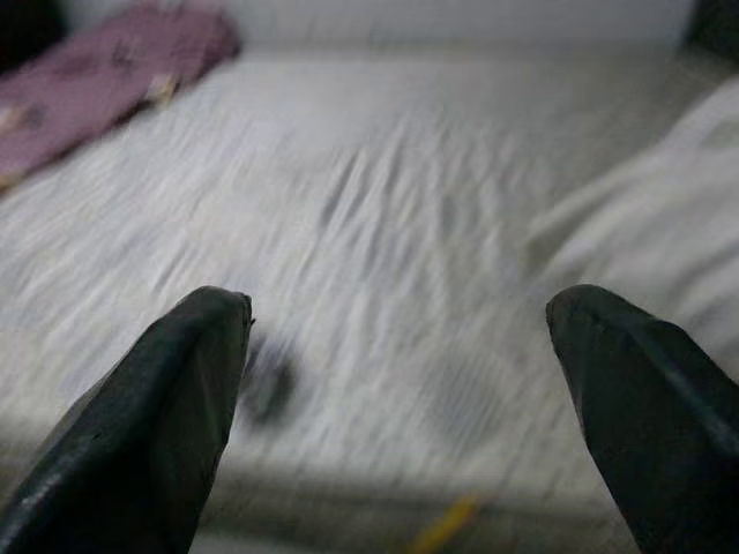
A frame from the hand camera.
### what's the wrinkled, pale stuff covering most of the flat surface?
a whitish fabric sheet

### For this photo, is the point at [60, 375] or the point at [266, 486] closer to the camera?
The point at [266, 486].

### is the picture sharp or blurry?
blurry, looks like motion blur

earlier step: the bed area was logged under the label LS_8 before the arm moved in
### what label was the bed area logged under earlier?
it was logged under LS_8.

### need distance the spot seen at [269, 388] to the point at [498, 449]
18.1cm.

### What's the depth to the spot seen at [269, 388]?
37.9cm.

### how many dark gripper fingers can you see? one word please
two

